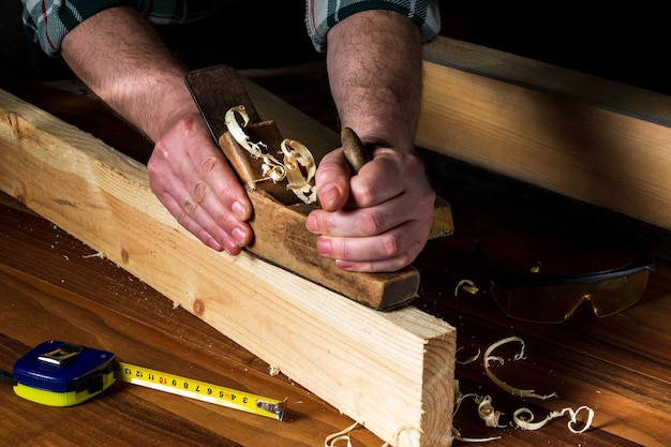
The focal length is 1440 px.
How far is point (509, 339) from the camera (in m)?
1.30
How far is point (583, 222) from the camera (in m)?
1.57
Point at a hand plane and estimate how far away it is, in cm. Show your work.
Location: (282, 203)
Endpoints: (190, 74), (374, 308)
Apparent span = √((374 − 190)² + (308 − 74)²) = 298 px
Physical span ≈ 24.9 cm
Distance = focal length × physical span / apparent span = 1440 × 24.9 / 298 = 120.3 cm
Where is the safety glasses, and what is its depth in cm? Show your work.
Location: (567, 291)
Endpoints: (492, 293), (644, 286)
Apparent span = √((644 − 492)² + (293 − 286)²) = 152 px
Physical span ≈ 14.1 cm
Distance = focal length × physical span / apparent span = 1440 × 14.1 / 152 = 133.6 cm
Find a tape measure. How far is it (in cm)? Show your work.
Location: (103, 370)
Endpoints: (15, 366), (285, 402)
Apparent span = √((285 − 15)² + (402 − 366)²) = 272 px
Physical span ≈ 22.8 cm
Distance = focal length × physical span / apparent span = 1440 × 22.8 / 272 = 120.7 cm
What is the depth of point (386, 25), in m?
1.47
